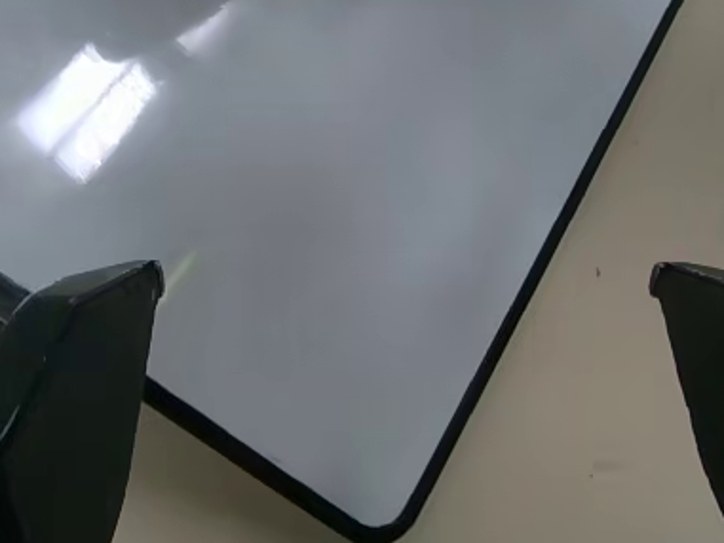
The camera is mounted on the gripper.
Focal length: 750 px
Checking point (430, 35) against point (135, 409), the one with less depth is point (135, 409).
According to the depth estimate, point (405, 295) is 20.1 centimeters from the camera.
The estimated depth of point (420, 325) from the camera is 20.2 centimeters.
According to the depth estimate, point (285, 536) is 19.9 centimeters from the camera.
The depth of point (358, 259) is 19.7 centimeters.
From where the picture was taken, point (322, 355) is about 18.9 centimeters away.
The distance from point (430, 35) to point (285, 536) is 14.4 centimeters.
